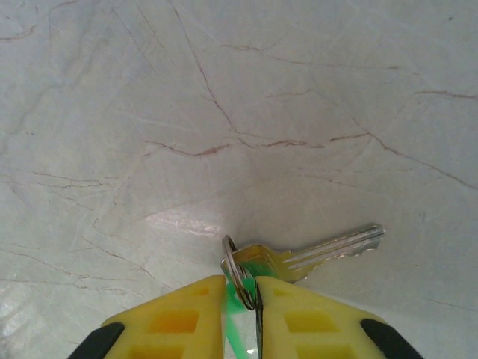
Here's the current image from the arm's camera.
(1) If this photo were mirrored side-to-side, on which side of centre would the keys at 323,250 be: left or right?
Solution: Left.
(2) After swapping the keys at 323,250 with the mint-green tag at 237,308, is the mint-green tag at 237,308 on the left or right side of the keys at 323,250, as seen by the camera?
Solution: Right.
